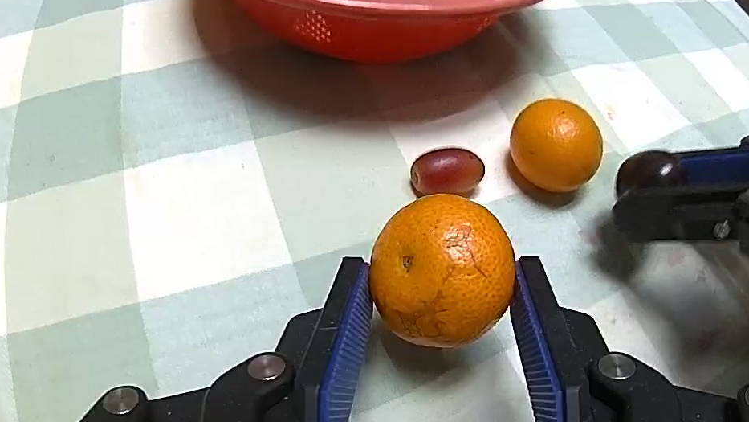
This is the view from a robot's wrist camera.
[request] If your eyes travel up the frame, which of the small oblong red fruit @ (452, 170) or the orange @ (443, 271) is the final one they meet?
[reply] the small oblong red fruit
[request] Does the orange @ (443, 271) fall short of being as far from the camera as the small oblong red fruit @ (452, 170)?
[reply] yes
